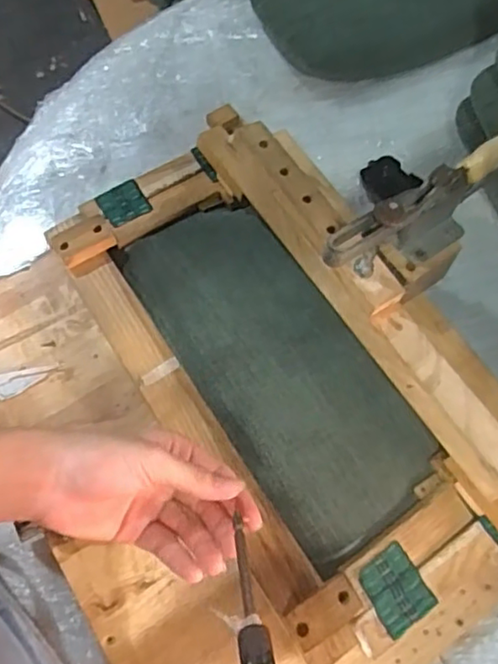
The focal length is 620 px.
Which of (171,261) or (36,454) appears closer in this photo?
(36,454)

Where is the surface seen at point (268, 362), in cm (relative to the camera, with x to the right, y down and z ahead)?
(1.8, 2.8, 57.9)

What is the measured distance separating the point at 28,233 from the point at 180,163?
20.2 centimetres

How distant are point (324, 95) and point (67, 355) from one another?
458 mm

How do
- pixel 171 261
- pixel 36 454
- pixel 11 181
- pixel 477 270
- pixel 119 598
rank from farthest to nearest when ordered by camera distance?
pixel 11 181, pixel 477 270, pixel 171 261, pixel 119 598, pixel 36 454

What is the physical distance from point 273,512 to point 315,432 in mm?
76

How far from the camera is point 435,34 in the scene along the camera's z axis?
0.793m

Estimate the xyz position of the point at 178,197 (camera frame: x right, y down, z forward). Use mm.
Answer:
(-76, -145, 664)

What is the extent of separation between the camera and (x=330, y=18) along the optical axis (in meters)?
0.781

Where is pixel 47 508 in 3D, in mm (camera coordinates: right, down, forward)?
(-130, 113, 418)

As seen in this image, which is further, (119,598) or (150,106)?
(150,106)

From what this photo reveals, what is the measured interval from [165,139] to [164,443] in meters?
0.463

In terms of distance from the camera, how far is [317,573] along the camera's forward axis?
534mm

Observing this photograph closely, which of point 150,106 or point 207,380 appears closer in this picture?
point 207,380

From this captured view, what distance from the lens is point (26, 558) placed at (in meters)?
0.602

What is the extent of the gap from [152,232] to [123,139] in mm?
190

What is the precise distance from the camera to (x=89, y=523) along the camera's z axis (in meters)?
0.434

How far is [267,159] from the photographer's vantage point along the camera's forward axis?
584 millimetres

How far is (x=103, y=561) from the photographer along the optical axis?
0.579m

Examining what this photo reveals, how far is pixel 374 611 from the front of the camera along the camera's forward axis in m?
0.519

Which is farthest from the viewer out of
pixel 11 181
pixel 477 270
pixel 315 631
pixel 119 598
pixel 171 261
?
pixel 11 181

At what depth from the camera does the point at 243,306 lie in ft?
1.973

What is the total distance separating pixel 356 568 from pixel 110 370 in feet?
0.983
